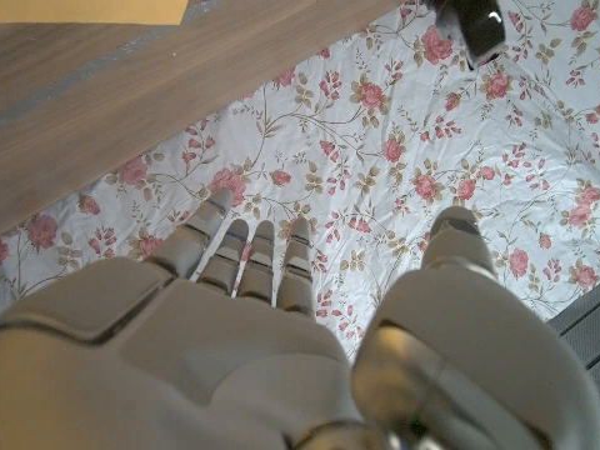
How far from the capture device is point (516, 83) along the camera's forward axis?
29.16 inches

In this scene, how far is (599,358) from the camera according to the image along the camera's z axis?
4.713ft

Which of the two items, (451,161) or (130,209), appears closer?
(130,209)

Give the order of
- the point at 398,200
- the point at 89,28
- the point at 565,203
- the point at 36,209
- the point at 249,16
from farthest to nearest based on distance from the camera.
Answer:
the point at 565,203 → the point at 398,200 → the point at 36,209 → the point at 249,16 → the point at 89,28

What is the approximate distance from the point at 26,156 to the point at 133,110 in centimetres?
15.2

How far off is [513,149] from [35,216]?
42.41 inches

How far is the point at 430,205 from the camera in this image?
697 mm

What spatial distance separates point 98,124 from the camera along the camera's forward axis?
1.294 feet

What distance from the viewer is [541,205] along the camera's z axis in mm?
759

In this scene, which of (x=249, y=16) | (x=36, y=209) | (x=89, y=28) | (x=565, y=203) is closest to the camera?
(x=89, y=28)

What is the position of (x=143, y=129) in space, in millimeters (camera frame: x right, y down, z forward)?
(-277, -155, 476)

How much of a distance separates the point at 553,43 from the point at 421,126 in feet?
1.391

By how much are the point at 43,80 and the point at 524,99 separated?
3.140 feet

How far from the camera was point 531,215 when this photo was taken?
2.481 feet

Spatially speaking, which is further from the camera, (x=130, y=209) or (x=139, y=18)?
(x=130, y=209)

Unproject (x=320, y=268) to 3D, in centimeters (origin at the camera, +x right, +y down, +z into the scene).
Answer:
(4.5, 9.2, 63.9)

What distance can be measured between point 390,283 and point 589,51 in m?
0.757

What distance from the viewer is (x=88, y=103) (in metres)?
0.347

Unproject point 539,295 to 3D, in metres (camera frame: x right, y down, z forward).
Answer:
(0.617, 0.171, 0.760)

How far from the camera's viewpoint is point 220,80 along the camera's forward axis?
490 millimetres

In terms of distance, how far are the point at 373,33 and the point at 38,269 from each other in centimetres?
85.3

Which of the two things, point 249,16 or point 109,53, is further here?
point 249,16

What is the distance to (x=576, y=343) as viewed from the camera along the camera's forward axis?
4.652 ft
